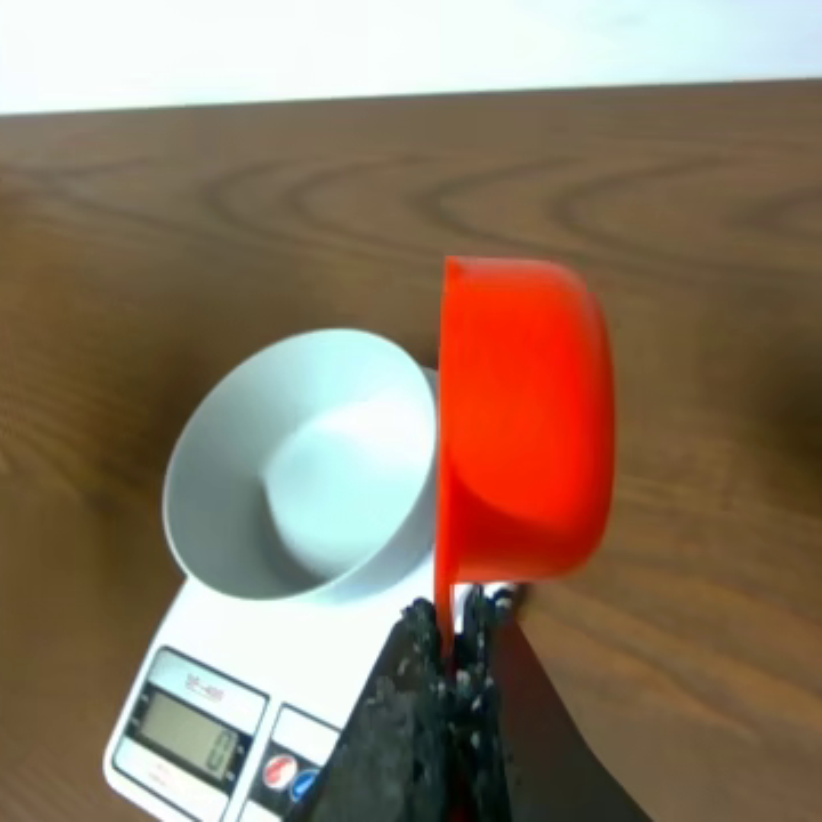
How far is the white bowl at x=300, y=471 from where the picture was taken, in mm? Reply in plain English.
From the lens, the white bowl at x=300, y=471 is about 344 millimetres away.
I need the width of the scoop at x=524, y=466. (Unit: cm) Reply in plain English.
The scoop at x=524, y=466 is approximately 2.2 centimetres in width.
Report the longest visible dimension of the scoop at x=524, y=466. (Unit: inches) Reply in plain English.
The estimated length of the scoop at x=524, y=466 is 1.7 inches.
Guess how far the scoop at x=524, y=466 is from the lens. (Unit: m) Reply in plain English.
The scoop at x=524, y=466 sits 0.091 metres from the camera.
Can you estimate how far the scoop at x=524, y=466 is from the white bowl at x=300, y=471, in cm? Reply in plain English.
The distance of the white bowl at x=300, y=471 from the scoop at x=524, y=466 is about 26.5 centimetres.
